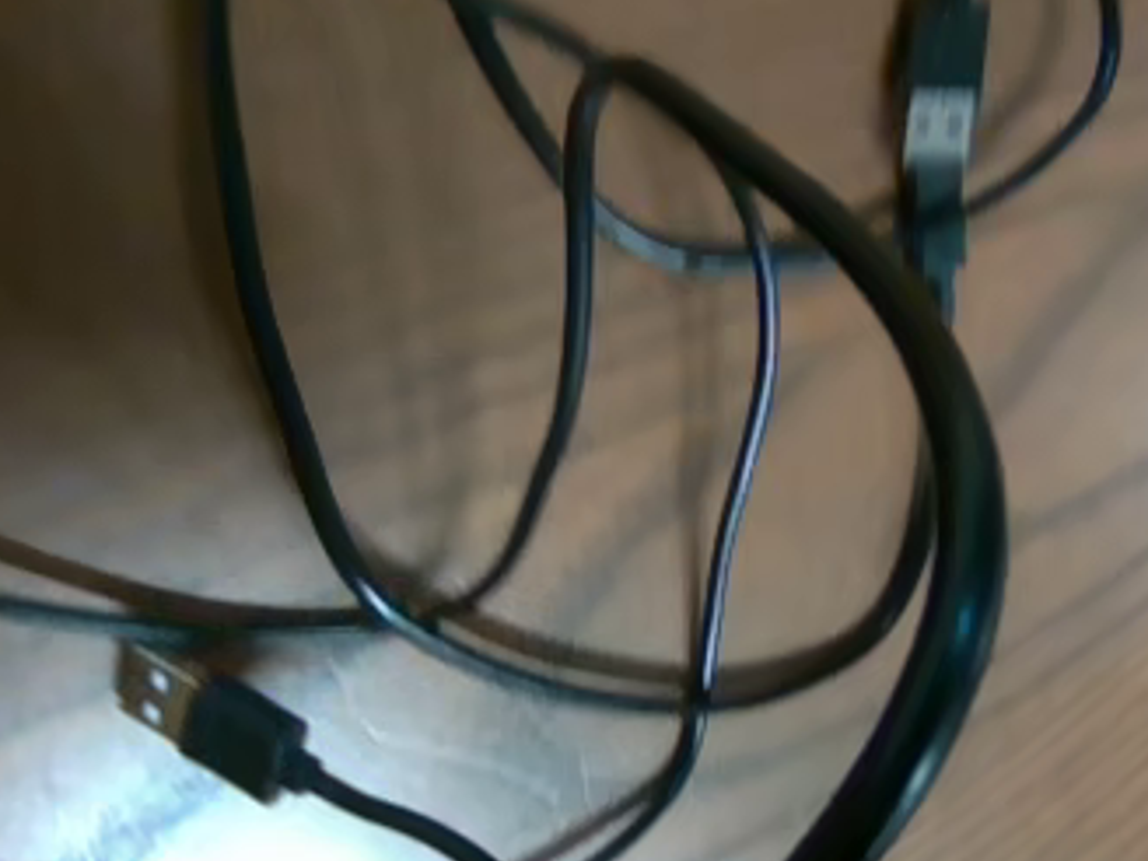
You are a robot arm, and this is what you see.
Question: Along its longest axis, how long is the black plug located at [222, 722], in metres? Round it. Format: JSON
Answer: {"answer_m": 0.04}

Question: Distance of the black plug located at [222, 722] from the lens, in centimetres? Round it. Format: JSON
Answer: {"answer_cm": 18}

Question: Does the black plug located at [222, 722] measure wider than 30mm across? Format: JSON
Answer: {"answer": false}

